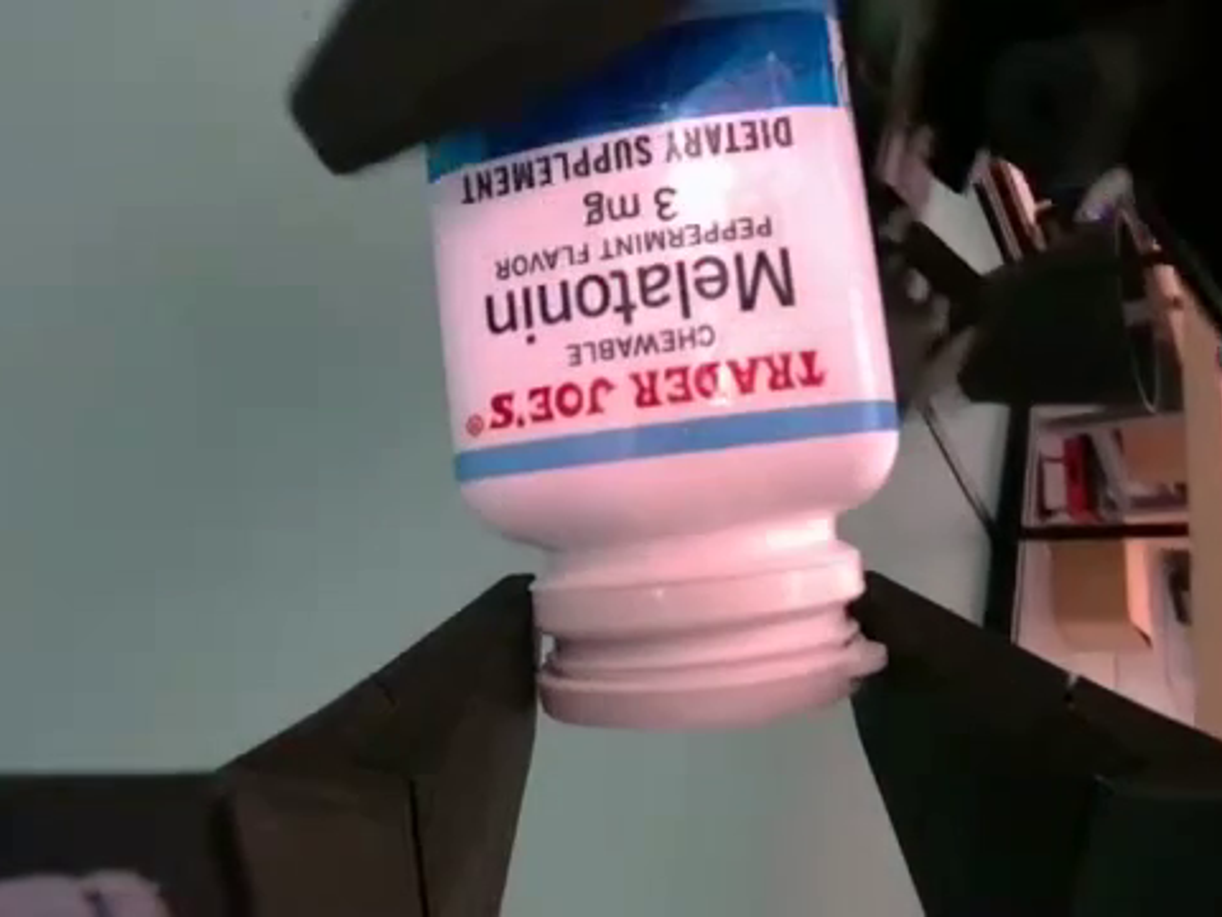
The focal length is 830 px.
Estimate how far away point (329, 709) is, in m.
0.068
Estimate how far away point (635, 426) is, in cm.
8.6
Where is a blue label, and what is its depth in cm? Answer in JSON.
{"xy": [731, 64], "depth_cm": 8.6}
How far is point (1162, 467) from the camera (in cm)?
328.1
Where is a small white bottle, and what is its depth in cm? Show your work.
Position in the image: (673, 411)
Edge pixels: (452, 400), (885, 340)
Size in pixels = √((885 − 452)² + (400 − 340)²) = 437 px
Real size ≈ 4.8 cm
Depth = focal length × real size ÷ size in pixels = 830 × 4.8 ÷ 437 = 9.1 cm
